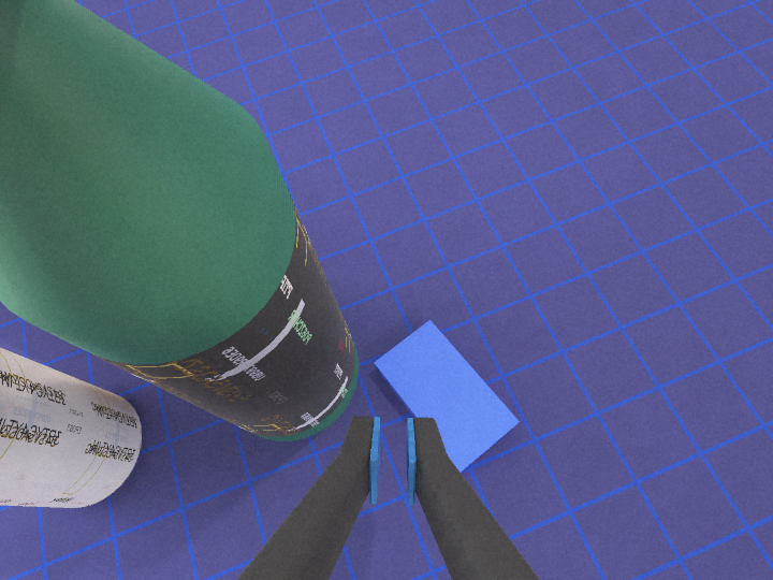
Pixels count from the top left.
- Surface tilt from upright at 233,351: 0 degrees
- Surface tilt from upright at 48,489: 0 degrees
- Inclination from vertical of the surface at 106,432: 0 degrees
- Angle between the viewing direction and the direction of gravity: 25 degrees
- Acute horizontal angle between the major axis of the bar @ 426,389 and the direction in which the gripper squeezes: 51 degrees
